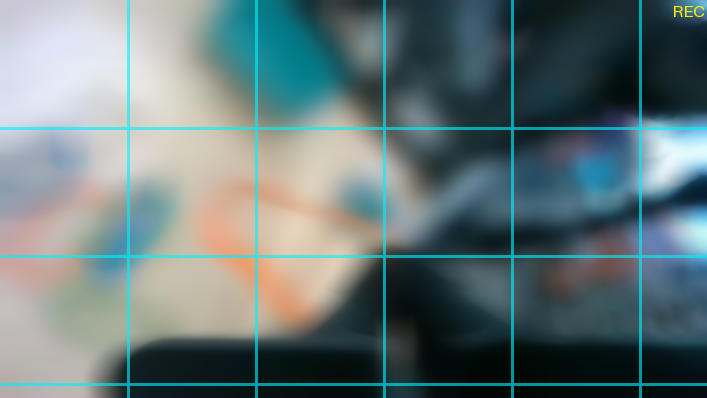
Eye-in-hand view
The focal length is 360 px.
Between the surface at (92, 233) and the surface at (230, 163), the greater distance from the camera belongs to the surface at (230, 163).
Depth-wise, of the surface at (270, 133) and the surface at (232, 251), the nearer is the surface at (232, 251).
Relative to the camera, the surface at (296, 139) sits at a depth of 43.3 cm.
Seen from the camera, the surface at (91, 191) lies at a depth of 25.0 cm.
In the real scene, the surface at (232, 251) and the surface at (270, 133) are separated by 14.8 cm, point to point.
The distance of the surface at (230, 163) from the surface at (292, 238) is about 9.8 cm.
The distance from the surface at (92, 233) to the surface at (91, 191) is 3.1 cm.
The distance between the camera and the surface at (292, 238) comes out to 37.6 cm.
